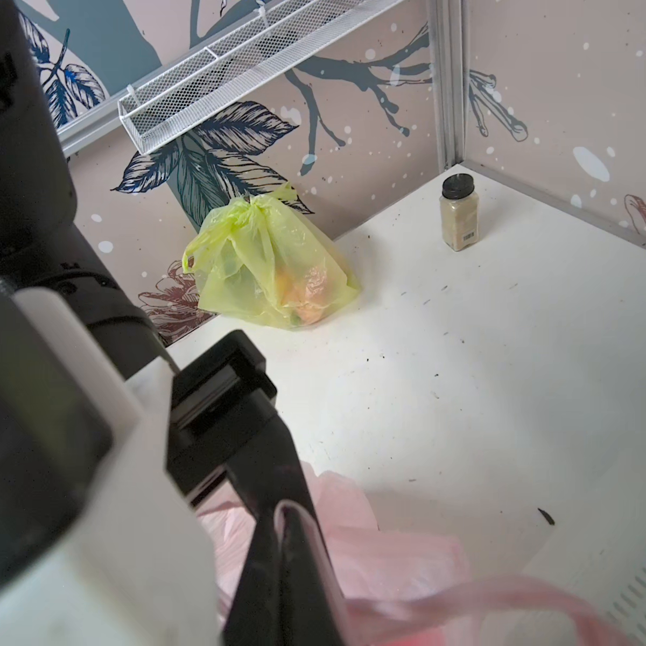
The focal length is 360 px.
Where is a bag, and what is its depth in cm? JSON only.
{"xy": [271, 272], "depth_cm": 56.6}
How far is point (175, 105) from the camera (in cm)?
52.2
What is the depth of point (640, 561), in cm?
30.9
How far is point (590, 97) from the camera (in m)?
0.502
